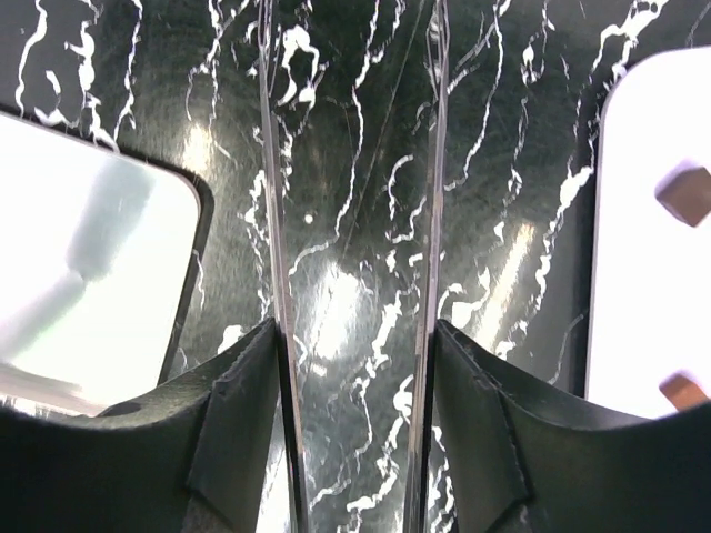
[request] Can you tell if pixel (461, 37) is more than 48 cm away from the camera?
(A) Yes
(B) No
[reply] (B) No
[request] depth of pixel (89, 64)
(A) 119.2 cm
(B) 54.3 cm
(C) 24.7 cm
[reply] (C) 24.7 cm
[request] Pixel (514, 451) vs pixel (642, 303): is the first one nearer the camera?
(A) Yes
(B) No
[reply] (A) Yes
